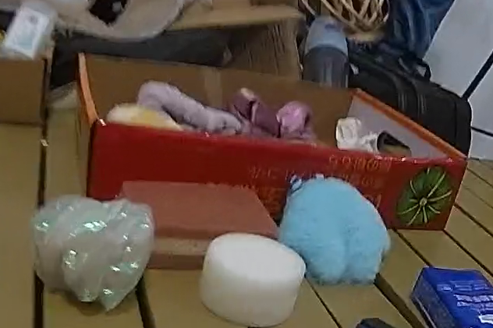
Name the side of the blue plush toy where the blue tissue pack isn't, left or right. Left
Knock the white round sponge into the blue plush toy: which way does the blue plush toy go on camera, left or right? Right
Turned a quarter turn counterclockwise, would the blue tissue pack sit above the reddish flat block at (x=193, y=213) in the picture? Yes
